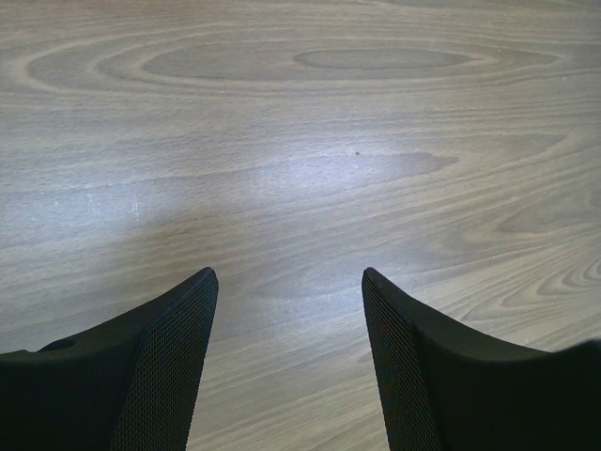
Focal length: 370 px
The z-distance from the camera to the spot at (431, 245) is 0.288 m.
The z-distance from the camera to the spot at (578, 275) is 0.354 m.
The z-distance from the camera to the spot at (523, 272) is 0.326 m.
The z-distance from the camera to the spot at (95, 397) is 0.064 m.
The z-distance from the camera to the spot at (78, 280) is 0.202 m.
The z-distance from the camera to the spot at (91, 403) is 0.063 m.
